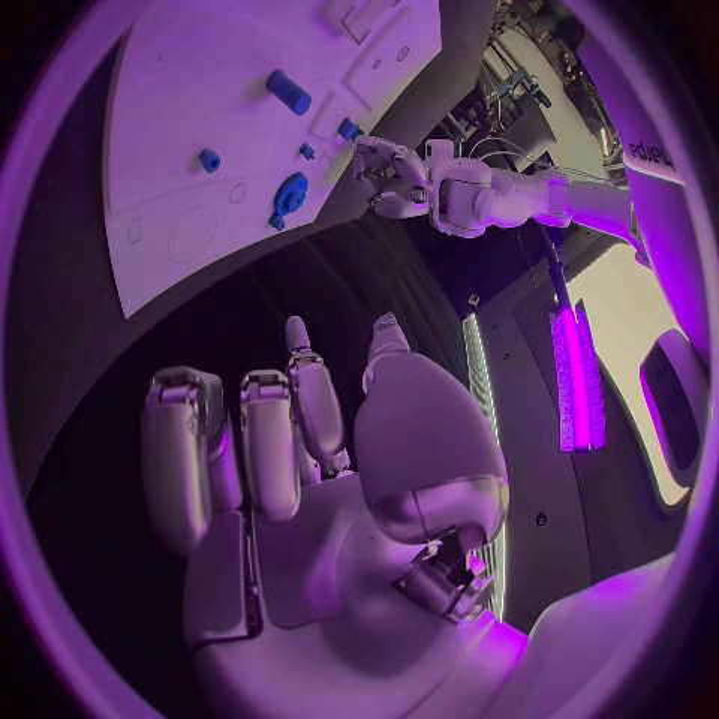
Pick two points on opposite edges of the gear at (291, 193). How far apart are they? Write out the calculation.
Actual span ≈ 5.6 cm
Edges: (281, 215), (301, 174)
Span in pixels = √((301 − 281)² + (215 − 174)²) = 46 px
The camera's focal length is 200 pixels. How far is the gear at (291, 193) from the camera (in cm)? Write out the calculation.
Depth = focal length × actual span / span in pixels = 200 × 5.6 / 46 = 24.3 cm
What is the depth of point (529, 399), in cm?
123.6
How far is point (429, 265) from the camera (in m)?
2.63
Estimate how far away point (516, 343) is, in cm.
166.8
